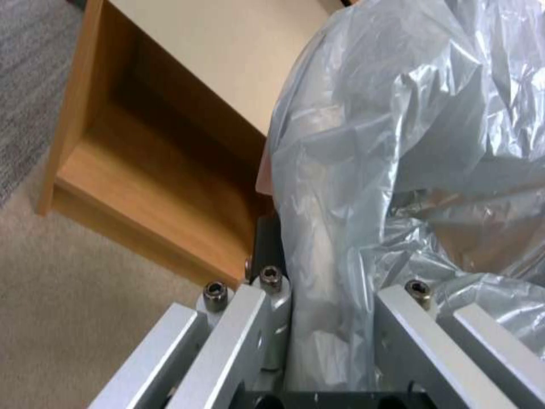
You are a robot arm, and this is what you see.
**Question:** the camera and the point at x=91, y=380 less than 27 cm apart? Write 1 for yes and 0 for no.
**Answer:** 0

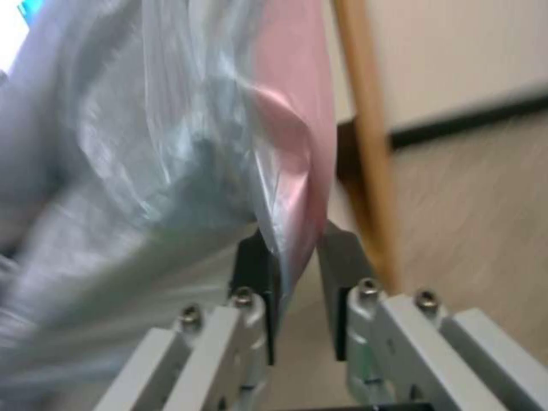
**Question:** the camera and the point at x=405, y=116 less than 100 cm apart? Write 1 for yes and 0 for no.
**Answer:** 1

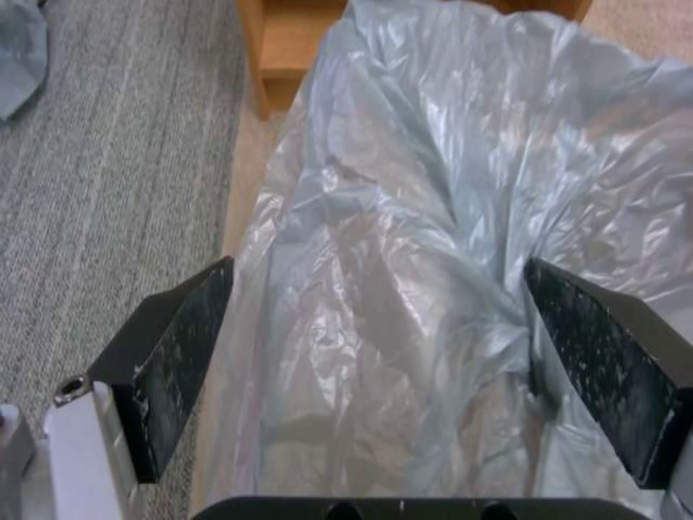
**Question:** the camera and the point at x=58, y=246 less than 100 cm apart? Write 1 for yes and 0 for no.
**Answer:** 1

